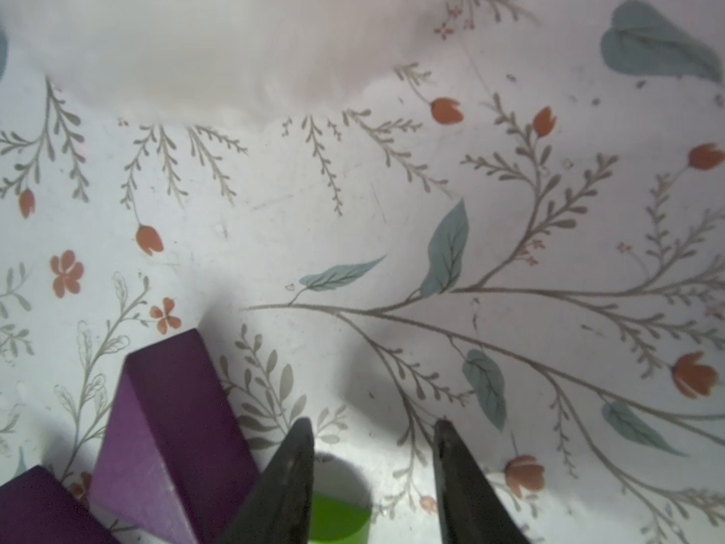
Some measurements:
**Tell me the sideways distance I'd have to cover to line up with the purple triangle at column 173, row 476. Answer in a sentence.**
To be in line with the purple triangle at column 173, row 476, the fingertips should slide 0.054 m left.

**How far to the side of the end effector does the lime-green half-round block lie? Answer in a sentence.**
For the fingers to line up with the lime-green half-round block, the hand should shift 0.012 m left.

**Self-check: in my camera frame, up or down to aim at the lime-green half-round block? Answer in a sentence.**
In the gripper's camera frame, the direction toward the lime-green half-round block is down.

